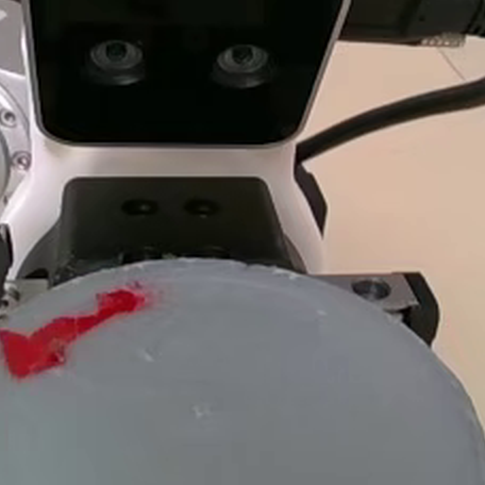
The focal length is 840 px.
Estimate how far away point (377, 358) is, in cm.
7.7
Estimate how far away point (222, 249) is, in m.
0.125
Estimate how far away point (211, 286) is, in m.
0.083
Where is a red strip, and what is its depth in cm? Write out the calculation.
Pixel: (37, 352)
Opposite edges: (2, 357), (146, 305)
Apparent span = sqrt((146 - 2)**2 + (357 - 305)**2) = 153 px
Actual span ~ 1.4 cm
Distance = focal length * actual span / apparent span = 840 * 1.4 / 153 = 7.7 cm
